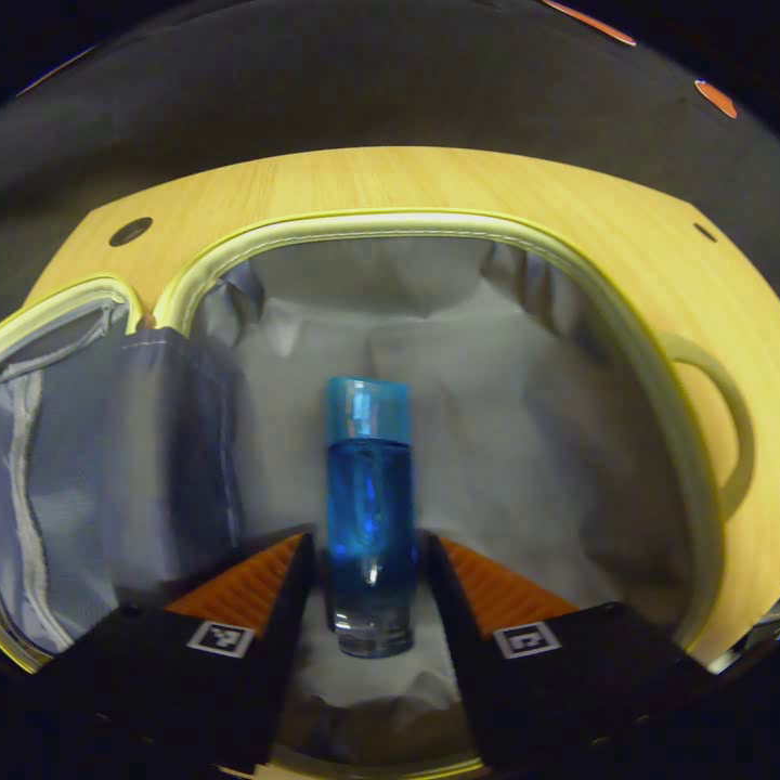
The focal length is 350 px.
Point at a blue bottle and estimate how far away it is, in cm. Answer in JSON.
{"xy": [368, 404], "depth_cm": 14.9}
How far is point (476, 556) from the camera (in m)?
0.12
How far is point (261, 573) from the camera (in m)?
0.10
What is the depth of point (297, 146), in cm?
34.2
